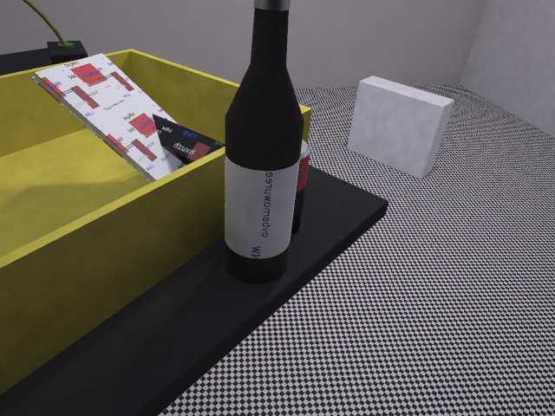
* **farther from viewpoint the bottle @ 262,154 vs the book @ 112,111:** the book
* **nearer the camera, the spot at 127,197 or the spot at 108,169:** the spot at 127,197
* **the spot at 485,265 camera range:** 1652 mm
* **Distance (the book @ 112,111, the bottle @ 262,154):** 261 mm
* **the spot at 27,211 depth:** 550 mm
* **closest to lens, the spot at 14,141 or the spot at 276,89:** the spot at 276,89
* **measured depth of the spot at 251,116:** 368 mm
